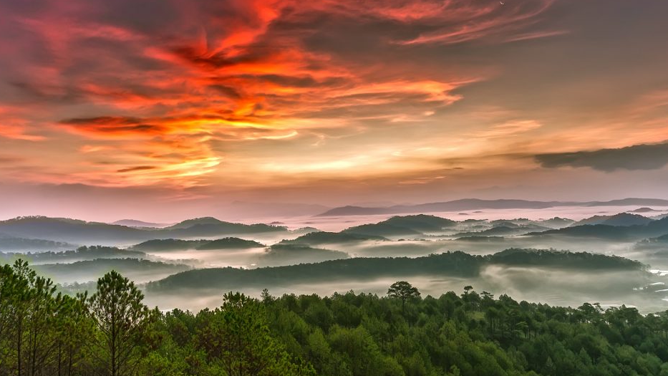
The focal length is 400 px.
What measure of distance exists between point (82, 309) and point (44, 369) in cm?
3146

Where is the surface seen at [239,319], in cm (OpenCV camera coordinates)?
(-1041, 1416, 4315)

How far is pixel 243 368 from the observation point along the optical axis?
143ft

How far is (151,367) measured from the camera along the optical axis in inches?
2127

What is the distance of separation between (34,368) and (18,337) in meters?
5.83

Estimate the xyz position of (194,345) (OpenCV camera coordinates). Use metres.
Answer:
(-23.54, 26.13, 66.37)

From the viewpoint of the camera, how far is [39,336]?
162ft

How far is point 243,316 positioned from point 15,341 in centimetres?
2791

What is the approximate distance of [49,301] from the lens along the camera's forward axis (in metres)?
47.3

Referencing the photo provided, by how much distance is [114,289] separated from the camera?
4251 cm

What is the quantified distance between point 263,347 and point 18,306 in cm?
2700

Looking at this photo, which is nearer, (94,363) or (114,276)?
(114,276)

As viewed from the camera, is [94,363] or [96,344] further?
[94,363]

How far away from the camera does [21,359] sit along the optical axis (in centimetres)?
4818

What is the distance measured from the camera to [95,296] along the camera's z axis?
42.7 meters

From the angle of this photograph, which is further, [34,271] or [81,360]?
[81,360]

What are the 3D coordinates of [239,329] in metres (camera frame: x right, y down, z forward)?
(-10.34, 15.14, 42.88)

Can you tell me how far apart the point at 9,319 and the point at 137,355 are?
14137mm

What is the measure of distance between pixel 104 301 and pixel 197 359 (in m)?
18.3

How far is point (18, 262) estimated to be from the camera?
43.2 metres

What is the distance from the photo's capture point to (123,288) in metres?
43.0
